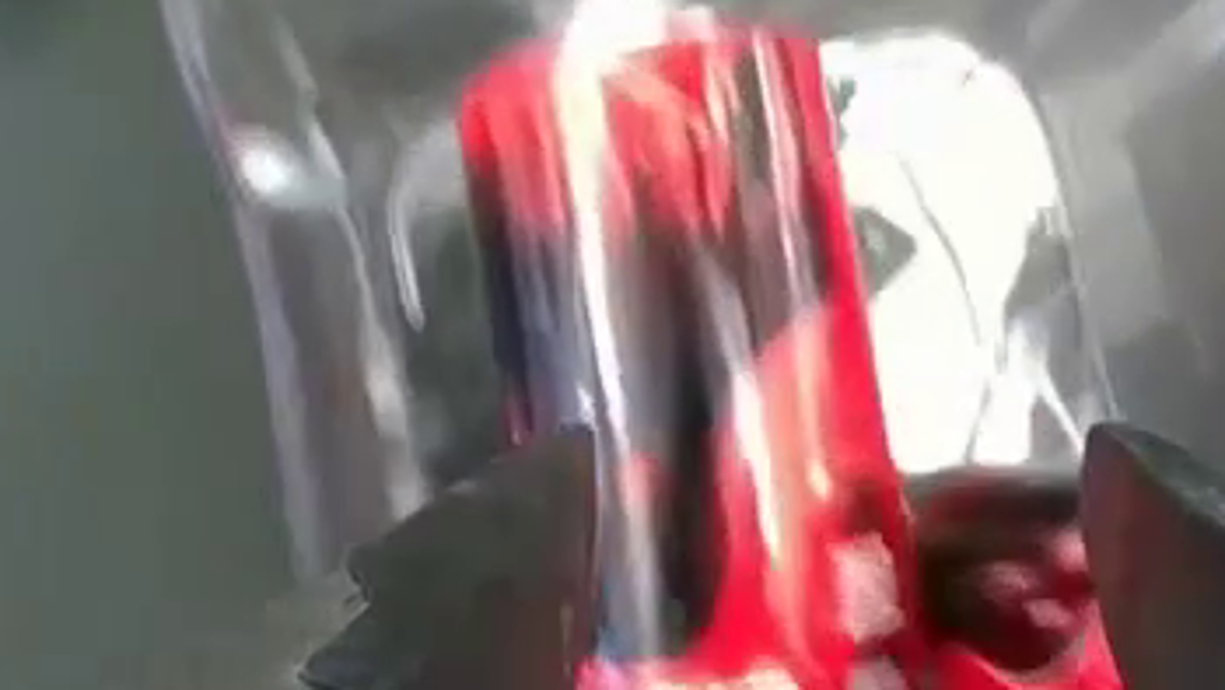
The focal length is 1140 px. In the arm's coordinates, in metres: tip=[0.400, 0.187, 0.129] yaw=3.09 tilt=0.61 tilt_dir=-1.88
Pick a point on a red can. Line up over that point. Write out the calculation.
Red can: pixel (680, 316)
Spot straight below the gripper: (719, 501)
Offset right in the picture ≈ -0.006 m
Offset up in the picture ≈ 0.028 m
Picture right, in the arm's axes = (cos(yaw), sin(yaw)) = (cos(3.09), sin(3.09)) = (-0.999, 0.052)
Picture up, in the arm's axes = (-sin(yaw), cos(yaw)) = (-0.052, -0.999)
Move = offset right × picture right + offset up × picture up = -0.006 × (-0.999, 0.052) + 0.028 × (-0.052, -0.999) = (0.005, -0.028) m
Target = tip + move = (0.400, 0.187) + (0.005, -0.028) = (0.405, 0.159) m
Length of the move = √(0.005² + (-0.028)²) = 0.028 m
Lined up before the move (within 0.02 m)? 0.028 ≥ 0.02, so no
